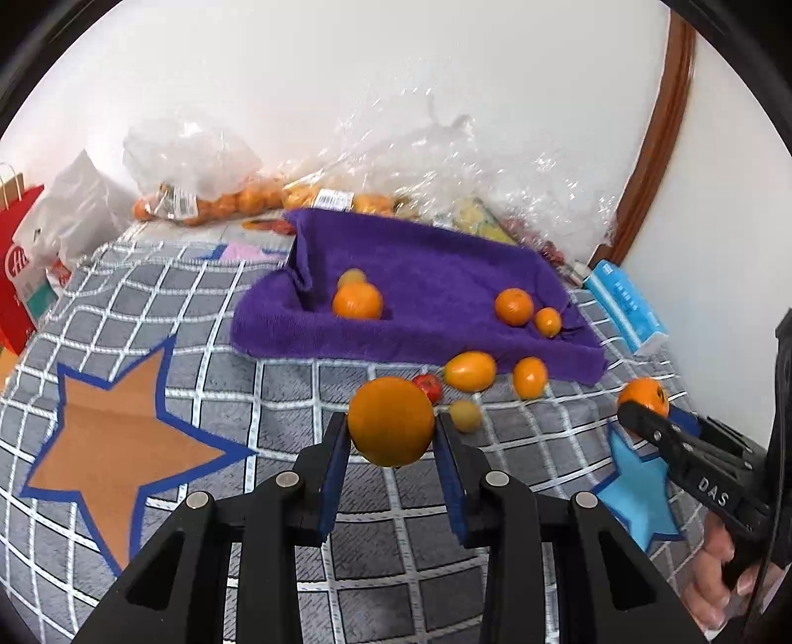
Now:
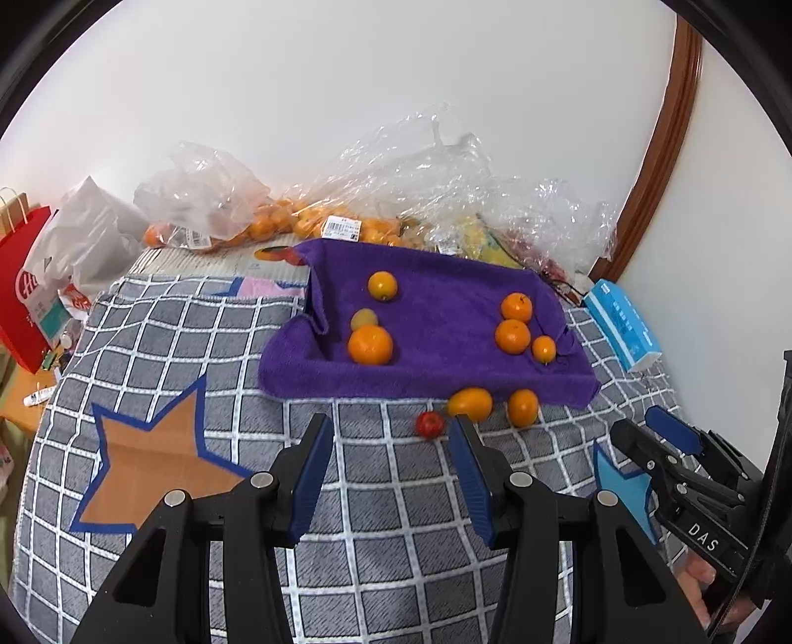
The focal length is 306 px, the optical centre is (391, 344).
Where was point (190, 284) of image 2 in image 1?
[172, 250]
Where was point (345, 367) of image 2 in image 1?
[328, 319]
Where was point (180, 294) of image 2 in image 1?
[161, 258]
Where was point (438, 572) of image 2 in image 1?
[437, 567]
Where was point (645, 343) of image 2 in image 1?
[651, 323]
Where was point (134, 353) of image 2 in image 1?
[106, 313]
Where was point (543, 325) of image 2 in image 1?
[545, 300]
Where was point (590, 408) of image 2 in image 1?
[600, 387]
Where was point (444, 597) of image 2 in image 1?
[445, 599]
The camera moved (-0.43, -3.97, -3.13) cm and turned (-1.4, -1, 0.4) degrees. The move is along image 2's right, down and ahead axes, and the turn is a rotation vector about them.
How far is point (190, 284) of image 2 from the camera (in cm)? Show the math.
Same point in image 1: (172, 250)
Lens distortion: too large to triangulate
Depth by eye ≈ 29.8 cm
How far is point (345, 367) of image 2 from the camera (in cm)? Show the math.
Same point in image 1: (328, 319)
Lens distortion: small
With the camera's turn undone = (328, 319) rotated by (1.4, 1, -0.4) degrees = (333, 312)
Shift in y = 312 - 367 = -55 px
Pixels from centre = 312 - 344 = -32 px
Depth = (focal length * move down - pixels from centre * move ahead) / shift = (306 * (-3.97) - (-32) * (-3.13)) / (-55) = (-1214.82 - 100.16) / (-55) = -1314.98 / (-55) = 23.9 cm
